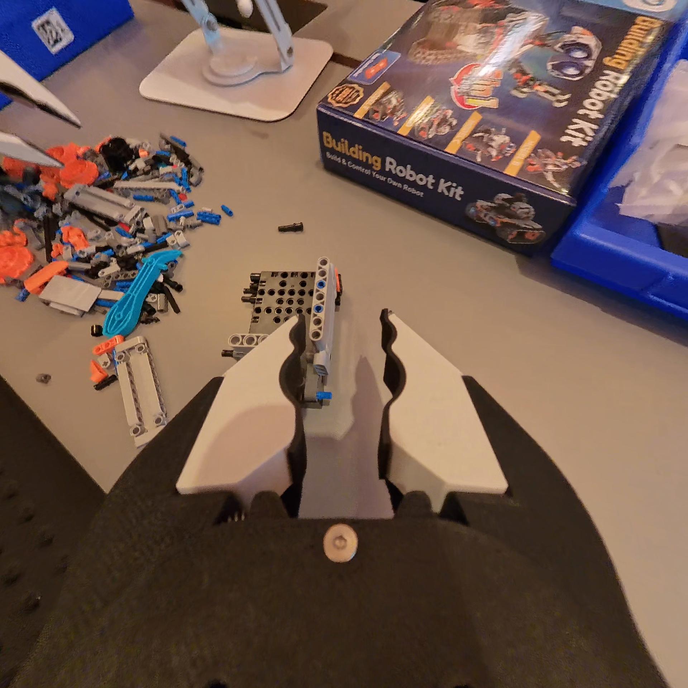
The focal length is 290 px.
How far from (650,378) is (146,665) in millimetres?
297

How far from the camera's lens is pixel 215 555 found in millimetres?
48

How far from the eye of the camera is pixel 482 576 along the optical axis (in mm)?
46

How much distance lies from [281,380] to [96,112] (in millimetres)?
522

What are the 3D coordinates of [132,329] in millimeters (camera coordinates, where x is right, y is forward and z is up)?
(-181, 247, 13)

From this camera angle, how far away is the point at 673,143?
0.21m

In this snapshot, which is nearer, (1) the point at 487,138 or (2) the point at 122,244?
(1) the point at 487,138

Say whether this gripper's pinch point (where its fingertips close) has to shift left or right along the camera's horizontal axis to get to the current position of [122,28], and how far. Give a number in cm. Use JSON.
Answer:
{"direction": "left", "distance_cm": 35.0}

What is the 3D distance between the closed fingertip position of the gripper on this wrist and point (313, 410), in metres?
0.09

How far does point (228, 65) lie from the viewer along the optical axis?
1.226 feet

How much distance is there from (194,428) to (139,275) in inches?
9.58

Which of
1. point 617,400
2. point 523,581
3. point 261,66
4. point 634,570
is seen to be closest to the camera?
point 523,581

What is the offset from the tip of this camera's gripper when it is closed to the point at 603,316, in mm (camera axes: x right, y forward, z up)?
(202, 73, 7)

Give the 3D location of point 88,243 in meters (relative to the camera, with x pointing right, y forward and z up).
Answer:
(-0.255, 0.288, 0.100)

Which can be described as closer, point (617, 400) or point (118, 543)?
point (118, 543)

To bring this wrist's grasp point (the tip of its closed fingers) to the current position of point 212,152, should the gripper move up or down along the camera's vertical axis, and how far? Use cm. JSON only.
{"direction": "up", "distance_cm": 20.7}

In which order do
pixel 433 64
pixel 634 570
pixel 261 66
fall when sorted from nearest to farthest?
pixel 634 570 < pixel 433 64 < pixel 261 66

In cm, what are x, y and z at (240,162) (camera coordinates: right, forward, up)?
(-11.6, 32.3, 20.3)

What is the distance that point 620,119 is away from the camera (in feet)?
0.73

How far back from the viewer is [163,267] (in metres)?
0.26

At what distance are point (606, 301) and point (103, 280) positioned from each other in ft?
1.43

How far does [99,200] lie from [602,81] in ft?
1.57

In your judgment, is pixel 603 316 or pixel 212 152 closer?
pixel 603 316

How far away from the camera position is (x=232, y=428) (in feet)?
0.24

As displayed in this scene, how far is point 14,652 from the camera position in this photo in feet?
0.51

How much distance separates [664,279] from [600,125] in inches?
5.20

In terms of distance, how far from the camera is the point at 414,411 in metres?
0.08
